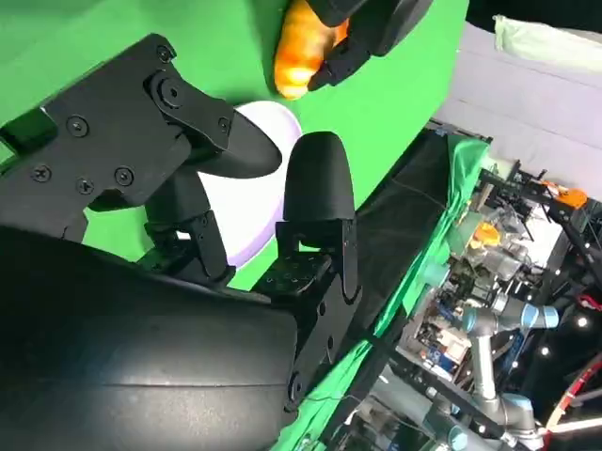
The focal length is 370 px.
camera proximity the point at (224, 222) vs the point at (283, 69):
The point at (283, 69).
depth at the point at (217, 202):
349 mm.
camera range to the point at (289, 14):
298 mm.
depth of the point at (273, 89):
342 mm.
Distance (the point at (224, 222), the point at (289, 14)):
194 mm.
